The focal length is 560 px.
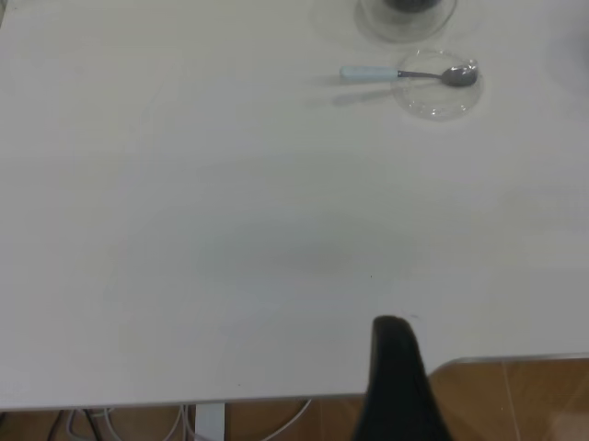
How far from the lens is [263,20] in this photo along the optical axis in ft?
2.02

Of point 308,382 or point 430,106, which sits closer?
point 308,382

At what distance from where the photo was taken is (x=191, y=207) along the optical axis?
0.53m

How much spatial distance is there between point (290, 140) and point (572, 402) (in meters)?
0.94

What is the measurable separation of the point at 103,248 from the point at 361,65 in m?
0.32

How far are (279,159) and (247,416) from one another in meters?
0.80

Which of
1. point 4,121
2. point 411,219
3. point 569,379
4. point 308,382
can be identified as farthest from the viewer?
point 569,379

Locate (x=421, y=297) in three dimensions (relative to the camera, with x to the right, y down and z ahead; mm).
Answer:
(103, 61, 485)

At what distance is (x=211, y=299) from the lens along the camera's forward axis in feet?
1.60

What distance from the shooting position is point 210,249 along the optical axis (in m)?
0.51

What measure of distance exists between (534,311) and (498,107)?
20.9cm

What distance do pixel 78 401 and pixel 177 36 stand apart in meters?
0.38

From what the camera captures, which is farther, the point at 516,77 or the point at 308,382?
the point at 516,77

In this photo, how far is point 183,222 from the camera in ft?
1.70

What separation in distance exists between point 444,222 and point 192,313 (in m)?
0.24

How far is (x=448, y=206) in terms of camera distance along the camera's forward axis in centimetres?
52.0

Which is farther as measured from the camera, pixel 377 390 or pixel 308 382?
pixel 308 382

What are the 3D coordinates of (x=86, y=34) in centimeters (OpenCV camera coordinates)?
(-23.1, -20.8, 61.4)

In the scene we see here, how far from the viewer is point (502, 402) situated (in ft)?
3.82

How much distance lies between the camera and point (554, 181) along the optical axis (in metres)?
0.53

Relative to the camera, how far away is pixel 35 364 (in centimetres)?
46.7

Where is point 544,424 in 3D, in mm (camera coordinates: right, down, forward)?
(489, 400, 1145)

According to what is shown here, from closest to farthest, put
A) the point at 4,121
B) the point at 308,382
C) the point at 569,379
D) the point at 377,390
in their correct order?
the point at 377,390
the point at 308,382
the point at 4,121
the point at 569,379
